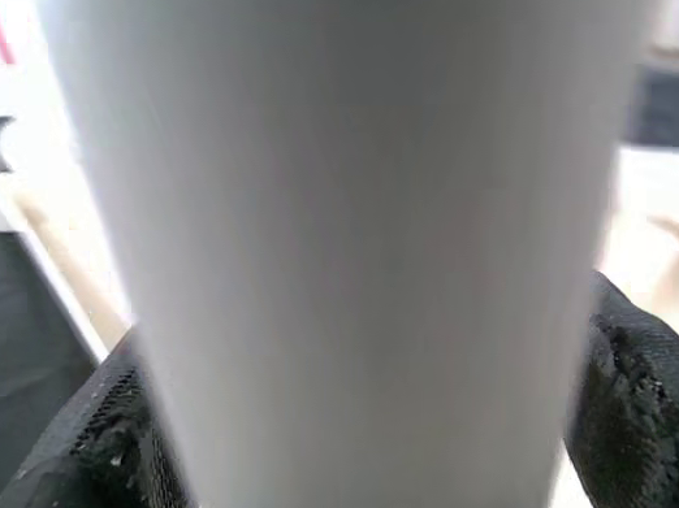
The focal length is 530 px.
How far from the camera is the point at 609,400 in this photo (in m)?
0.067

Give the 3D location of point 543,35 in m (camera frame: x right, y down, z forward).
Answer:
(0.015, -0.016, 0.037)

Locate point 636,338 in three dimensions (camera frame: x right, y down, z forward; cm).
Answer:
(3.7, 1.0, 6.5)

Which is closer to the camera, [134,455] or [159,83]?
[159,83]

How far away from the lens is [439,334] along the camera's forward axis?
0.163 feet

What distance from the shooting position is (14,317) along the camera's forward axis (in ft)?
1.212

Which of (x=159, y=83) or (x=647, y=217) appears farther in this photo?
(x=647, y=217)

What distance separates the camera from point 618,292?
2.97 inches

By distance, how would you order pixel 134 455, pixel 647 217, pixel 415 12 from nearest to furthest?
pixel 415 12 → pixel 134 455 → pixel 647 217

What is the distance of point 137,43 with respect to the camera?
0.042m

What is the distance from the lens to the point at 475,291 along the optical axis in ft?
0.156

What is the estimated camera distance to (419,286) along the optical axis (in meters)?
0.047

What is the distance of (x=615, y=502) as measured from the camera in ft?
0.219

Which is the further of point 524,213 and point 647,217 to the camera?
point 647,217

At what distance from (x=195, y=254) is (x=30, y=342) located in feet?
1.189

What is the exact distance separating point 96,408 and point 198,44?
0.151 feet

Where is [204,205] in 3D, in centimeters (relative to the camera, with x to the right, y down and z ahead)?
(-1.2, -0.4, 4.7)

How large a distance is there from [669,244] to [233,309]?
28.2cm

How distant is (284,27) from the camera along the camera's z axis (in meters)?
0.038

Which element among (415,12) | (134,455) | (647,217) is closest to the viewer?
(415,12)
